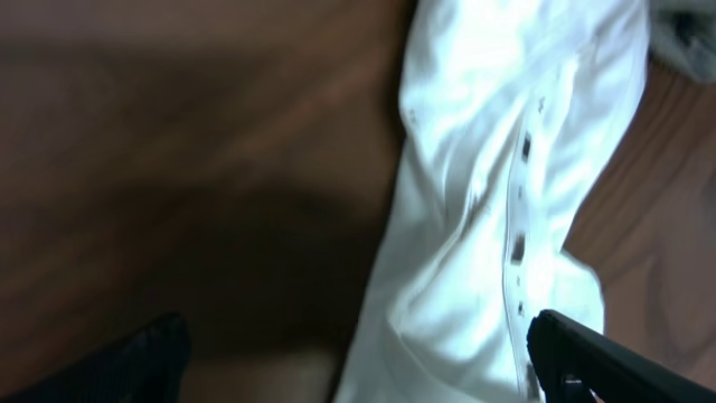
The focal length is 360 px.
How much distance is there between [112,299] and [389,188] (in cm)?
13.8

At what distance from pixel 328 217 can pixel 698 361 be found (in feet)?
0.67

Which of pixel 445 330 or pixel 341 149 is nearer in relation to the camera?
pixel 445 330

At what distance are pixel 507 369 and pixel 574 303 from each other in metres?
0.05

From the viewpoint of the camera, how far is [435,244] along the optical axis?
0.17 meters

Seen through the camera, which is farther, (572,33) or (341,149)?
(572,33)

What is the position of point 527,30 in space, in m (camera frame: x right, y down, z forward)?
(0.095, -0.097, 0.205)

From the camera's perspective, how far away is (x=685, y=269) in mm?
201

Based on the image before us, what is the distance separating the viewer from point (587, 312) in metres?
0.18

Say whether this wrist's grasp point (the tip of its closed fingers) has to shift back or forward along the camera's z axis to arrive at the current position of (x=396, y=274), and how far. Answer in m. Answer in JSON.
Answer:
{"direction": "forward", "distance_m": 0.079}

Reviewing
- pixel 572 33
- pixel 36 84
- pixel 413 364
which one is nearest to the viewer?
pixel 413 364

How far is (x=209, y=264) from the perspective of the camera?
0.17 metres

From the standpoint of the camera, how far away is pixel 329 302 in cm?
17.0

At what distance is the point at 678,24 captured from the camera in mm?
226

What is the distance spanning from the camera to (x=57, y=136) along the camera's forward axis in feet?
0.57

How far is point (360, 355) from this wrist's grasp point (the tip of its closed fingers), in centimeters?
7.8

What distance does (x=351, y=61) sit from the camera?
20.9 centimetres

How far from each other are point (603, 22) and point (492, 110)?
10.6cm

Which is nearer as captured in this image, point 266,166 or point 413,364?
point 413,364

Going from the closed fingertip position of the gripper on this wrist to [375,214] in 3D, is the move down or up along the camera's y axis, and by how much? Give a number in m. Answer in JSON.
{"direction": "up", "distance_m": 0.027}

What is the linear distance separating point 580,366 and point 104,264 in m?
0.18

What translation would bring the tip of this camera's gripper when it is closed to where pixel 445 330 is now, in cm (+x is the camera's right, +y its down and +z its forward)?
(3.8, 2.2, 6.2)

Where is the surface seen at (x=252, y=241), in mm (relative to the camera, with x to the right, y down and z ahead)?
(-52, 19, 173)

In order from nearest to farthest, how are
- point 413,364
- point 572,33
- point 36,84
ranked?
point 413,364 → point 36,84 → point 572,33

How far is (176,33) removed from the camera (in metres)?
0.20

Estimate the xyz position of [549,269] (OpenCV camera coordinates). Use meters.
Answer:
(0.094, 0.033, 0.179)

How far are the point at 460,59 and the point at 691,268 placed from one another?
174mm
